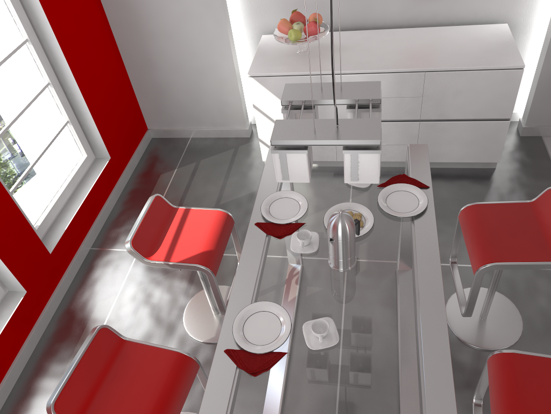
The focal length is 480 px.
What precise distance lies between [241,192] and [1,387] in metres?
2.03

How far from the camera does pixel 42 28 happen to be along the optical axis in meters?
3.10

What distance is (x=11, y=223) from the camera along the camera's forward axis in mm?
2783

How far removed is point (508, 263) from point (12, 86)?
9.65 ft

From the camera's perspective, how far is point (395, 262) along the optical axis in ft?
6.14

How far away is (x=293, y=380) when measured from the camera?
1.58 m

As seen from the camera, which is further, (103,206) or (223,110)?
(223,110)

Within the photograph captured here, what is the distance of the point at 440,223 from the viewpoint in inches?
130

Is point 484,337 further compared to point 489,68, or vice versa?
point 489,68

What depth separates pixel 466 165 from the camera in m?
3.67

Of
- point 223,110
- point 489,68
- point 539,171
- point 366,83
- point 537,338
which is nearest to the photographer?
point 366,83

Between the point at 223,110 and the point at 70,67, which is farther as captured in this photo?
the point at 223,110

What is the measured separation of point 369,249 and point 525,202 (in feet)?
3.21

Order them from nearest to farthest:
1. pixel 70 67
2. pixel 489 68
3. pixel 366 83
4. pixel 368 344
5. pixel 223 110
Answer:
pixel 366 83, pixel 368 344, pixel 489 68, pixel 70 67, pixel 223 110

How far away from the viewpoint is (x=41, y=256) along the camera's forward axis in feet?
9.99

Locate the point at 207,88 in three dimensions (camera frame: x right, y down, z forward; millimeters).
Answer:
(-576, -1000, 4041)

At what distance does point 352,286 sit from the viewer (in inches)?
71.6

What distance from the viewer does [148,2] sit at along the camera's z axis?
359 cm

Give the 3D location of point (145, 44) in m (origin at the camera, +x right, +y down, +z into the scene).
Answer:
(-1.05, -1.31, 3.84)

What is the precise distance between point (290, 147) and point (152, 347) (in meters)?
1.17

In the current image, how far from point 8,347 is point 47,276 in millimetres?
491

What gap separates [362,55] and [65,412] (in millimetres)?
2769

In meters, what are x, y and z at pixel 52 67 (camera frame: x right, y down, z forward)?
(-1.54, -0.97, 3.30)
